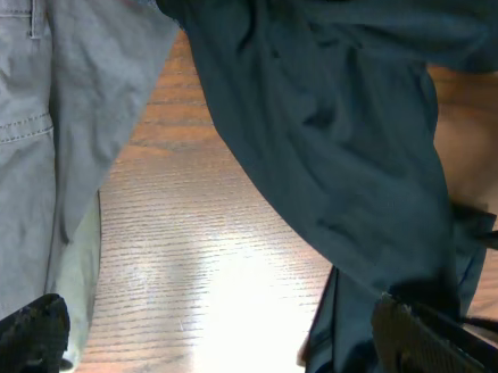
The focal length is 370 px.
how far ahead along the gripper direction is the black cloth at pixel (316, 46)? 22.2 centimetres
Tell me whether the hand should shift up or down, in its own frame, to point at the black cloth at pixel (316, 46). Up
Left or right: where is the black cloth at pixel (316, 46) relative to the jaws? Right
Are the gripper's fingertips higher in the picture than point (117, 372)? Yes
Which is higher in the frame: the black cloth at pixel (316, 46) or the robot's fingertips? The black cloth at pixel (316, 46)
